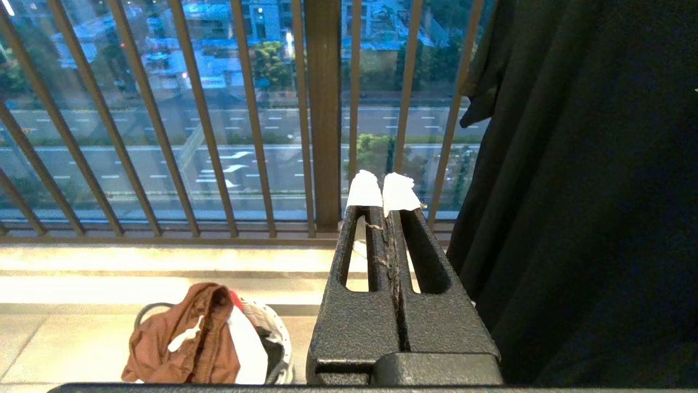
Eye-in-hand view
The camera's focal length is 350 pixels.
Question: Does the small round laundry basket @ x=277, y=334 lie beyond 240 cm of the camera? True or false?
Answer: false

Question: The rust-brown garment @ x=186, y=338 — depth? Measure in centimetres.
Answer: 77.1

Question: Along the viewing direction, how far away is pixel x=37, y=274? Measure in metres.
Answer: 1.221

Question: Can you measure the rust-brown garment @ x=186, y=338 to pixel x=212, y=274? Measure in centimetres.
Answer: 38.2

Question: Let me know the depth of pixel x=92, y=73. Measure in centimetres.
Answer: 83.9

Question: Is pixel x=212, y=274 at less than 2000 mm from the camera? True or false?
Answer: true

